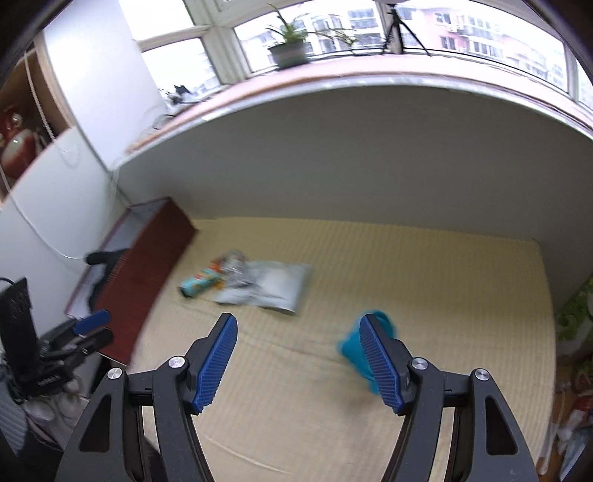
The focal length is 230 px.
Relative to the camera, the spot at pixel column 248, row 85 sits at a depth of forty-eight centimetres.
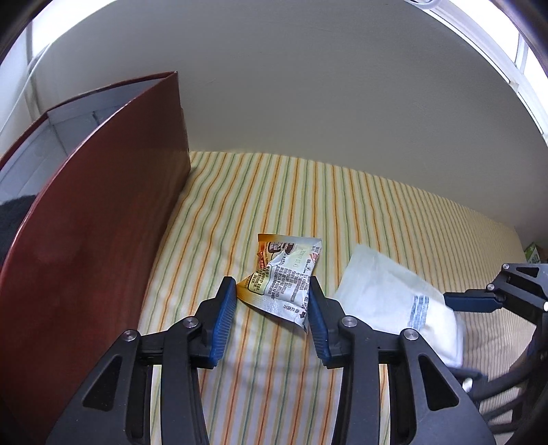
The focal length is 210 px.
Relative to the camera, the spot at pixel column 254, row 216 sits at a depth of seventeen centimetres.
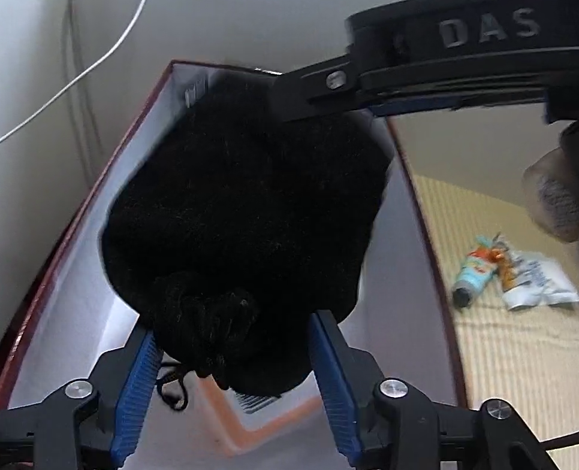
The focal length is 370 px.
Relative to the camera, the spot at pixel column 362, row 61 sits at a depth of eight centimetres.
